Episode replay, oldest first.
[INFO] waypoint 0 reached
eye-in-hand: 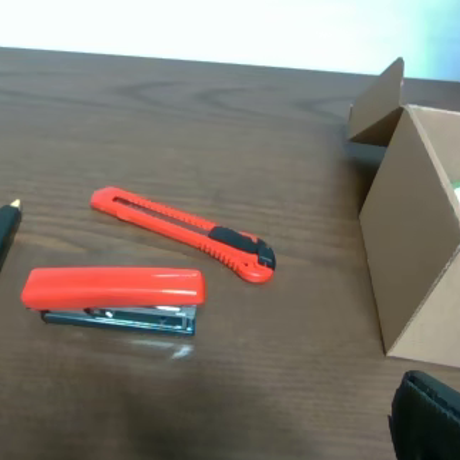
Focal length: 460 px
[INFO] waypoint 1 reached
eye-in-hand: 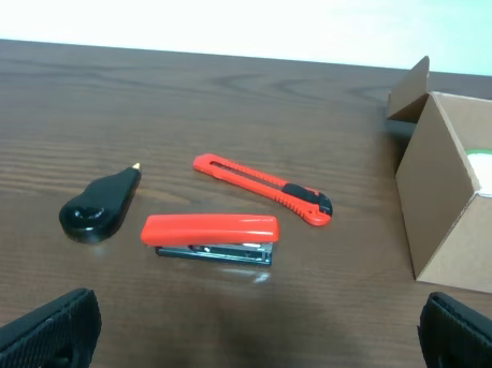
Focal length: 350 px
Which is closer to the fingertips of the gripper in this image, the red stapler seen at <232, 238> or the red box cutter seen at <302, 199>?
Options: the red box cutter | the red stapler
the red stapler

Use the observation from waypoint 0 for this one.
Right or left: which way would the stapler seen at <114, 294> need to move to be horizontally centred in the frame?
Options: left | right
right

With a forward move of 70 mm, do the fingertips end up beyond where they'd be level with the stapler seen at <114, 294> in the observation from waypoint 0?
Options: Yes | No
No

